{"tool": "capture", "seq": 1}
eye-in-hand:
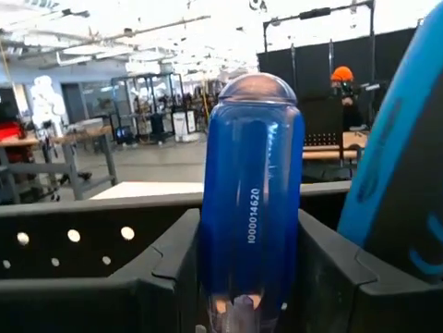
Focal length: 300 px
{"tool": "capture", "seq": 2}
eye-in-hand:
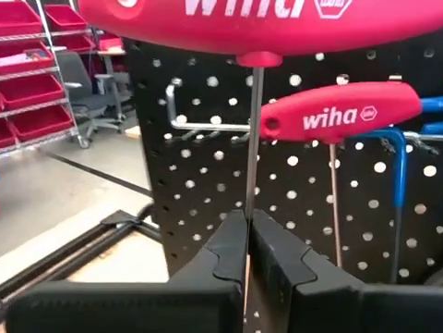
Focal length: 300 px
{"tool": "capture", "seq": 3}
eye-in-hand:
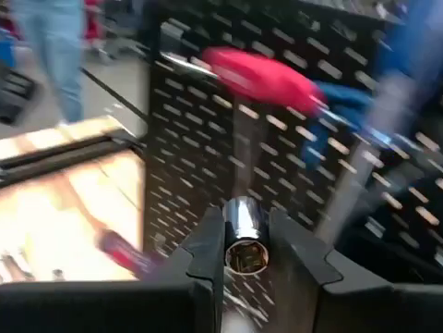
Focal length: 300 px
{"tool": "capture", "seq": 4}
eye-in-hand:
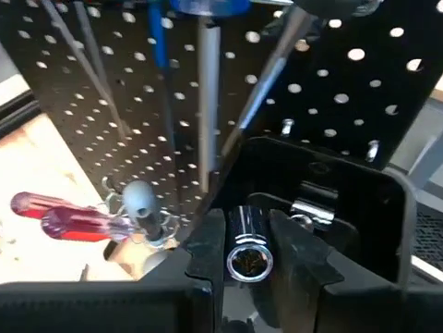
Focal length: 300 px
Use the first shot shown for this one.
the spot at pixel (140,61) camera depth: 16 ft.
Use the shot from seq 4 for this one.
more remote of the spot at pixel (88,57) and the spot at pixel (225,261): The spot at pixel (88,57).
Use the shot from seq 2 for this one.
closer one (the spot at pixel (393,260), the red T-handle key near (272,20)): The red T-handle key near (272,20).
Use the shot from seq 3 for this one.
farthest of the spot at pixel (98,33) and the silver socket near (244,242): The spot at pixel (98,33).
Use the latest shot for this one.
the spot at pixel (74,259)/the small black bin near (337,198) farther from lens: The spot at pixel (74,259).
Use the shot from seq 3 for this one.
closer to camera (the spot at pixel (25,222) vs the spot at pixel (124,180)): The spot at pixel (25,222).
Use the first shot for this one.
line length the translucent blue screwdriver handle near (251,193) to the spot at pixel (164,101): 17 ft.
